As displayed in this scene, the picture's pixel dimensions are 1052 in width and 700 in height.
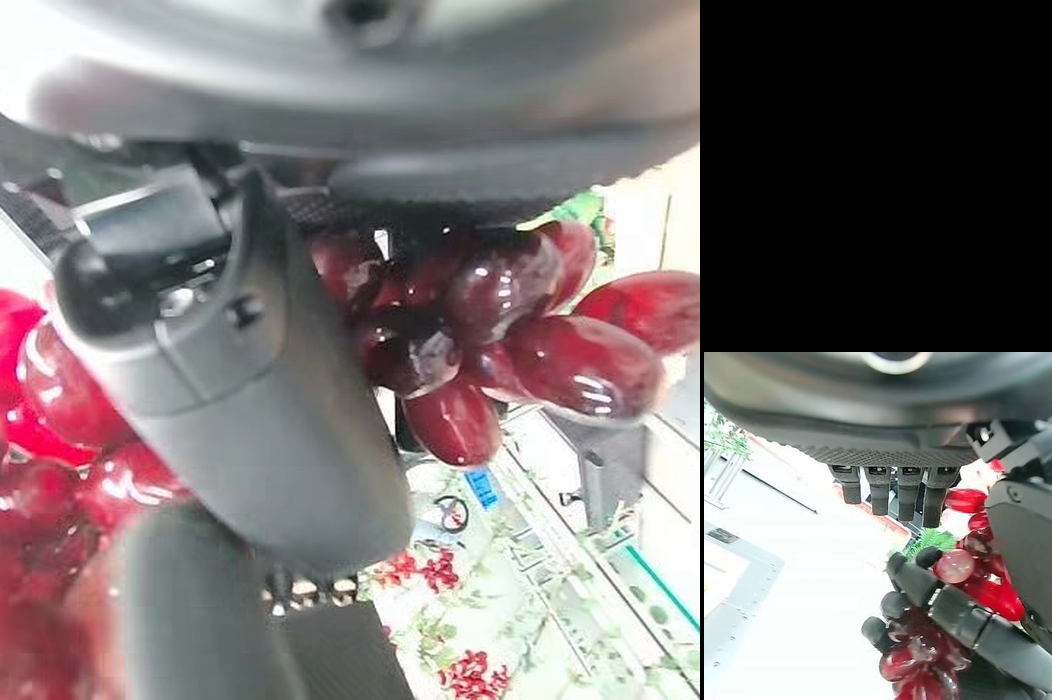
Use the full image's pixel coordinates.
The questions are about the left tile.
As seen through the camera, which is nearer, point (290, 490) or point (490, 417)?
point (290, 490)

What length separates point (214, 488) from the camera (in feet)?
0.205

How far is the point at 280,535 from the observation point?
0.069 metres

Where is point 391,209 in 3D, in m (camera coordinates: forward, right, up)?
(0.084, 0.008, 0.027)

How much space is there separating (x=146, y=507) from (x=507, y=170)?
0.078 meters

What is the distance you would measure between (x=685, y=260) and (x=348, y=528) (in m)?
0.583

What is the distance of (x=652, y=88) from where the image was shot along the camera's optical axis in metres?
0.048

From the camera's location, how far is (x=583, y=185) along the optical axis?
0.062 meters

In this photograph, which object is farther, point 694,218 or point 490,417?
point 694,218

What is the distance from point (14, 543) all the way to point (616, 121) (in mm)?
117

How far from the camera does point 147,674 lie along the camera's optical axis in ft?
0.183

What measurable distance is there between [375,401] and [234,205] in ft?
0.134

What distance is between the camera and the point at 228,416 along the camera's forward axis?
57 millimetres

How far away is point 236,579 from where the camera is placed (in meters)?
0.064

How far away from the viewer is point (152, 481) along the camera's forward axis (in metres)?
0.076

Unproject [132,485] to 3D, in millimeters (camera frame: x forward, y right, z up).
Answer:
(78, -39, -24)

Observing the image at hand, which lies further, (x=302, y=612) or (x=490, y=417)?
(x=490, y=417)
